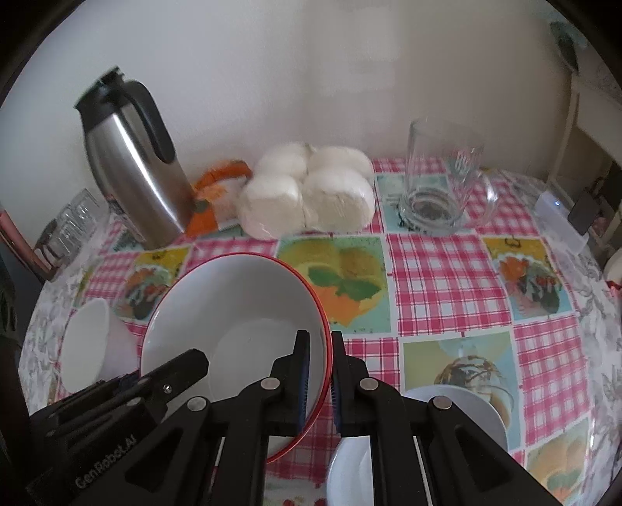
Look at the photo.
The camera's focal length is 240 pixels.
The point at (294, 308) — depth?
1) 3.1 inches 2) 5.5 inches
2)
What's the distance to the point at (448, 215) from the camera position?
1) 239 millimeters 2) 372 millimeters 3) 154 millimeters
1)
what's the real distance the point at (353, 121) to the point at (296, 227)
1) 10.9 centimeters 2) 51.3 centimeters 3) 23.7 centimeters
3)
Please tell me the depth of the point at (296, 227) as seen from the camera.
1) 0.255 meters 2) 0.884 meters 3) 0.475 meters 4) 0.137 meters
1)
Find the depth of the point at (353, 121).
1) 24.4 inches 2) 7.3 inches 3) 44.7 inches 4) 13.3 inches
4)
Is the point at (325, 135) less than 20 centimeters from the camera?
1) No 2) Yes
1)
